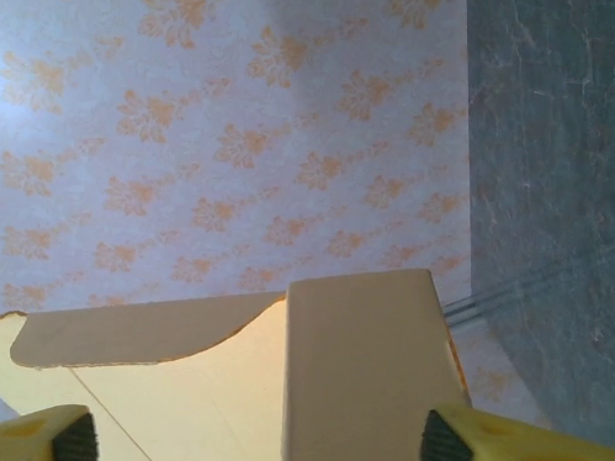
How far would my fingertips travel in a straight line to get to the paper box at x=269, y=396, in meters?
About 0.106 m from the paper box at x=269, y=396.
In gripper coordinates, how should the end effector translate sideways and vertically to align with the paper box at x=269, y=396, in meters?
It's 0.005 m right and 0.069 m down in the gripper's frame.
